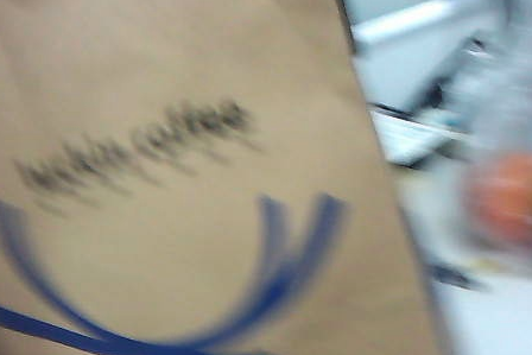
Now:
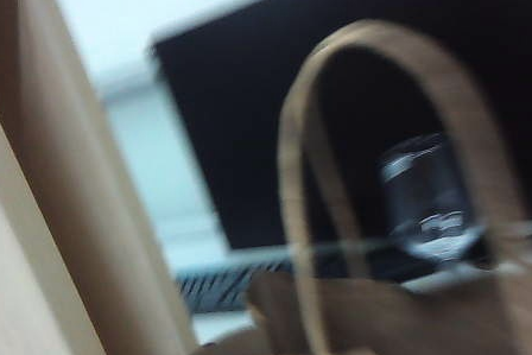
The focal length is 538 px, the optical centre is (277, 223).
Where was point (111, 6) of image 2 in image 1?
out of view
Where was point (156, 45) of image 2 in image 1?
out of view
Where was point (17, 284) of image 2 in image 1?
out of view
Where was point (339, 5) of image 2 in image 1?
out of view
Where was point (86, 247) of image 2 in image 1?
out of view
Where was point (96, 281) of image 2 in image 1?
out of view
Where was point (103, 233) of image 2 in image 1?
out of view
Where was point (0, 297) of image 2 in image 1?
out of view
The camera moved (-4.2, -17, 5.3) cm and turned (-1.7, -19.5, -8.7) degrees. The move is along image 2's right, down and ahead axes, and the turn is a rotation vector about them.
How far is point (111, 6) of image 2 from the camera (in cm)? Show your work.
Same point in image 1: out of view, so can't triangulate
Estimated depth ≈ 80.3 cm
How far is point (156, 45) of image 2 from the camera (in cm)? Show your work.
Same point in image 1: out of view, so can't triangulate
Estimated depth ≈ 70.3 cm
